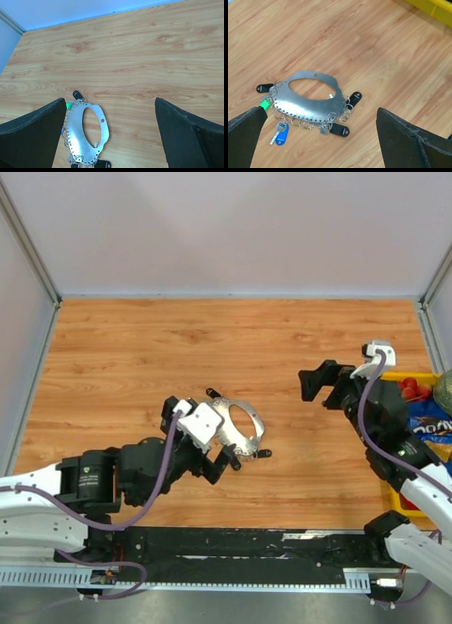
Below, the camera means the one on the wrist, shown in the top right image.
point-to-point distance the dark-headed keys at (339, 129)–the yellow plastic tray at (444, 14): 364 mm.
the dark-headed keys at (339, 129) range from camera: 409 mm.
the point at (382, 30)/the blue tag at (281, 135) farther from lens: The point at (382, 30).
the point at (358, 150) depth (from camera): 398 mm.
distance between the point at (382, 30) and the blue tag at (281, 135): 356 mm.
